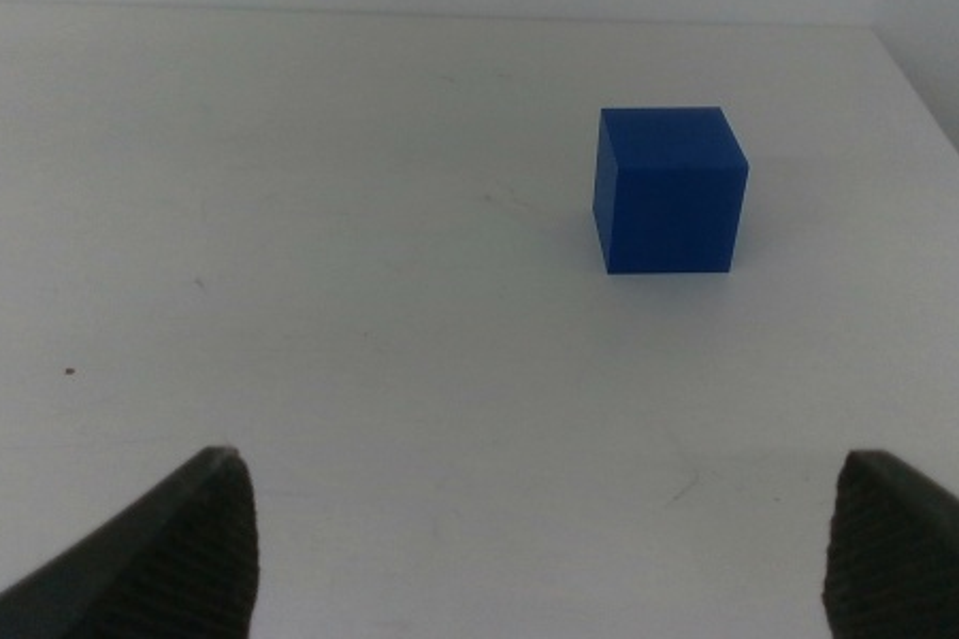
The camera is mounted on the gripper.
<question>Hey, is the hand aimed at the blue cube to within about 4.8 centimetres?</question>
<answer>no</answer>
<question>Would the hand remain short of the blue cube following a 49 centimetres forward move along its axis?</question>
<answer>no</answer>
